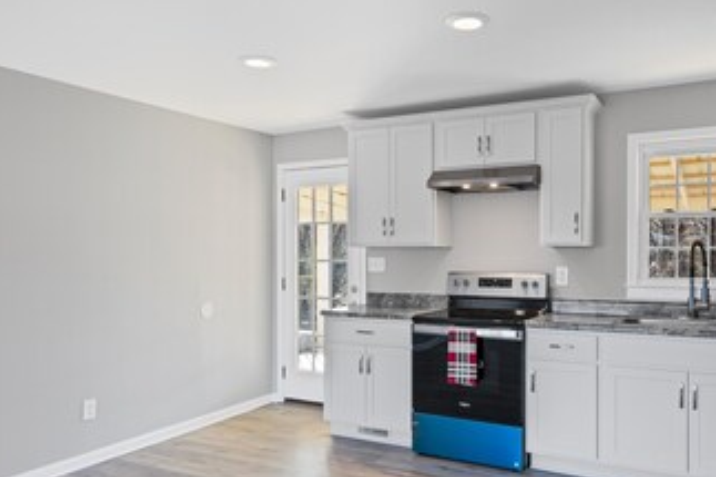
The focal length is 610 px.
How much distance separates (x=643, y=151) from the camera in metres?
3.83

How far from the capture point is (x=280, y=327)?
5.60 metres

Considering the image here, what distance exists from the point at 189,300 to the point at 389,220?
167cm

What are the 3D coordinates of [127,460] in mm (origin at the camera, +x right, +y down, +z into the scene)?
(-1488, 1472, 4221)

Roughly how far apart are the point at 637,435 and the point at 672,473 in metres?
0.26

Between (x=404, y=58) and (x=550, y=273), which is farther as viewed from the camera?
(x=550, y=273)

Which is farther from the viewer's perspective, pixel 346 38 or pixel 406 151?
pixel 406 151

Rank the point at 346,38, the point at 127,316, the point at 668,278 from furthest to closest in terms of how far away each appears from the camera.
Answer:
the point at 127,316
the point at 668,278
the point at 346,38

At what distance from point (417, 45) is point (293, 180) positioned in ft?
8.43

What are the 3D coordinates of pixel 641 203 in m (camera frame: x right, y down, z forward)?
(1.90, -0.24, 3.83)

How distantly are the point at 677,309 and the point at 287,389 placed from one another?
11.2 ft

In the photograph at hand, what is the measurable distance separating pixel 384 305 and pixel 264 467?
1.58m

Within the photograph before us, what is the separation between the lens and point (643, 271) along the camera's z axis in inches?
150

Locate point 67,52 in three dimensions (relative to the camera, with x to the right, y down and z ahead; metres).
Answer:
(-1.52, -1.00, 3.51)

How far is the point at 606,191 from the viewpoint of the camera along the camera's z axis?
392 centimetres

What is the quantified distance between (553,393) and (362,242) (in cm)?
185

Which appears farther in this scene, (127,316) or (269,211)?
(269,211)

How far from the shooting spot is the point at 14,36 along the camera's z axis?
10.8 feet

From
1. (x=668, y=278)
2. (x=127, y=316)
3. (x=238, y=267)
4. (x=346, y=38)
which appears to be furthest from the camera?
(x=238, y=267)

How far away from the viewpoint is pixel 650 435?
3.20m

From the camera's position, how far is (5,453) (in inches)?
148

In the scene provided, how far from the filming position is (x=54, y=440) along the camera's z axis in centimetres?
400

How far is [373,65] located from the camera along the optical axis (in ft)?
11.6
